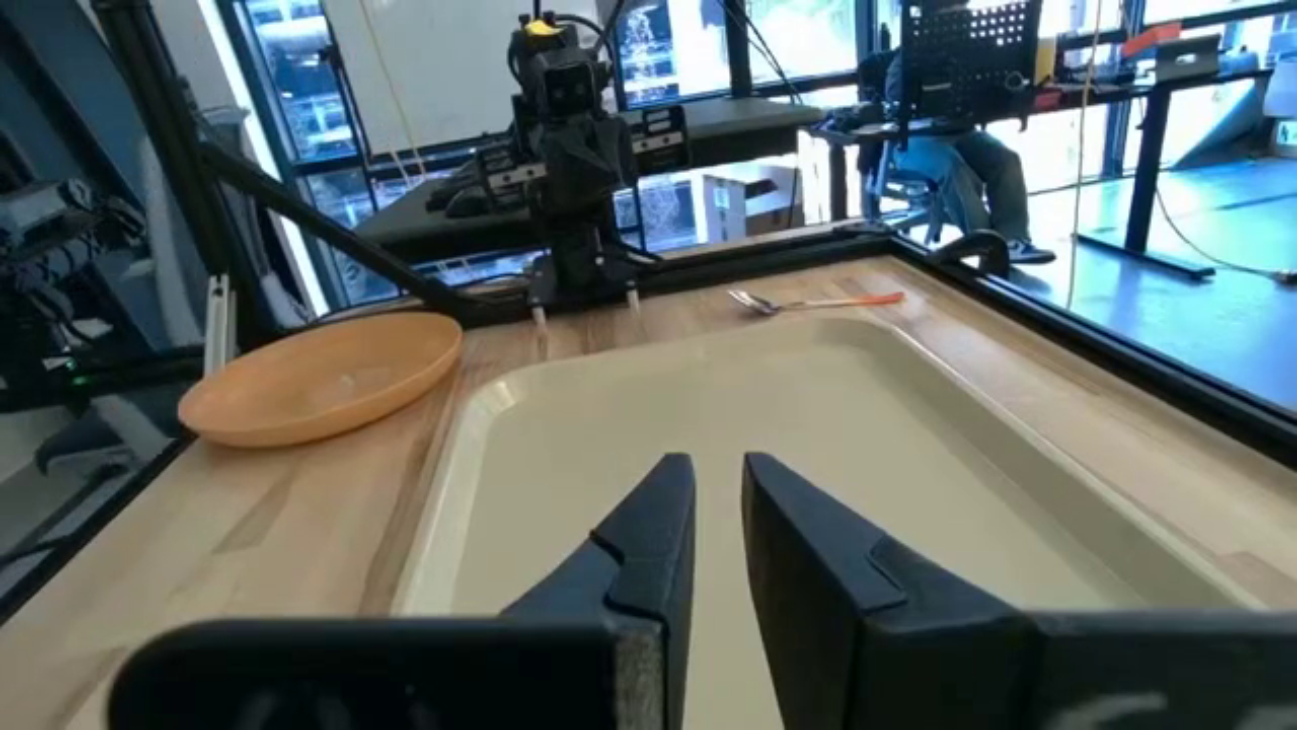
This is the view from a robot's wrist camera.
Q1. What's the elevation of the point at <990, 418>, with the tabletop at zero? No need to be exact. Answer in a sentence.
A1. Relative to the tabletop, the height of the point at <990, 418> is 19 millimeters.

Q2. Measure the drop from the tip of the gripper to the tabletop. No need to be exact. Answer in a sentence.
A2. The tool tip's height over the tabletop is 181 millimeters.

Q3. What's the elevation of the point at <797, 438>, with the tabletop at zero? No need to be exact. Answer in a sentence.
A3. Measured up from the tabletop, the point at <797, 438> is at 0 millimeters.

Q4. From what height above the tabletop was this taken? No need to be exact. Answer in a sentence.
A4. The lens's height over the tabletop is 246 millimeters.

